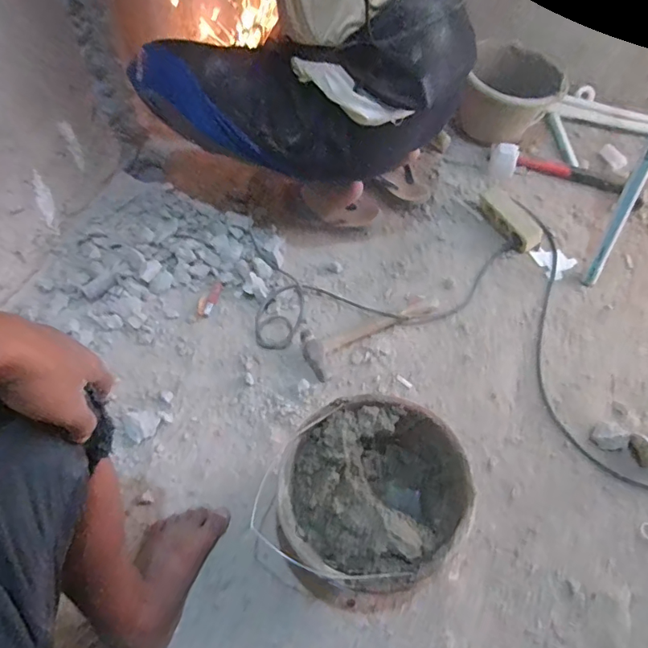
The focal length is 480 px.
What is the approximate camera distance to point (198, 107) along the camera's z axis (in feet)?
2.838

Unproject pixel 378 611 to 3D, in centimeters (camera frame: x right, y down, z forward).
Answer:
(7.5, 39.5, 66.1)

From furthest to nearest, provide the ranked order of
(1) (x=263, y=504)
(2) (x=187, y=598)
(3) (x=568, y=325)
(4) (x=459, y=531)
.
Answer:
1. (3) (x=568, y=325)
2. (1) (x=263, y=504)
3. (2) (x=187, y=598)
4. (4) (x=459, y=531)

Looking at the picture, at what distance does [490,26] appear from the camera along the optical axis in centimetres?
122.3

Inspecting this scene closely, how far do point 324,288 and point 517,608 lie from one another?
62.0 centimetres

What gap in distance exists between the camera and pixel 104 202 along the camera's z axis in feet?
3.551

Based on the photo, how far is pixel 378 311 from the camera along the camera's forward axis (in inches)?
37.08

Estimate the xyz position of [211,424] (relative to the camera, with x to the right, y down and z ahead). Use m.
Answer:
(-0.191, 0.171, 0.814)

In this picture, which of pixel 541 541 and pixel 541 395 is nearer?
pixel 541 541

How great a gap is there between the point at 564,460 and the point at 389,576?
0.397 meters

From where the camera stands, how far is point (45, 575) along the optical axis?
382 mm

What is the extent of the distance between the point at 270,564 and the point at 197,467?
19.0 centimetres

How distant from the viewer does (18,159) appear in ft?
2.798

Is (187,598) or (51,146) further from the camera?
(51,146)

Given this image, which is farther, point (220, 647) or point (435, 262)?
point (435, 262)

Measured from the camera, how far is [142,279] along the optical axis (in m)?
0.954

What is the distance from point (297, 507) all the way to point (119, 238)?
68.1 centimetres

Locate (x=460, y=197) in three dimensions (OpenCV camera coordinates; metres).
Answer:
(0.319, -0.296, 1.125)

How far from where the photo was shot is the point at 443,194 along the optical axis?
44.28 inches

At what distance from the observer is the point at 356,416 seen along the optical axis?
0.652m

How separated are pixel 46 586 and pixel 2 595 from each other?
0.035 m

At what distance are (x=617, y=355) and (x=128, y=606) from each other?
0.903m

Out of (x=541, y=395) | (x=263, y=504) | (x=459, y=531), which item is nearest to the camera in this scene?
(x=459, y=531)
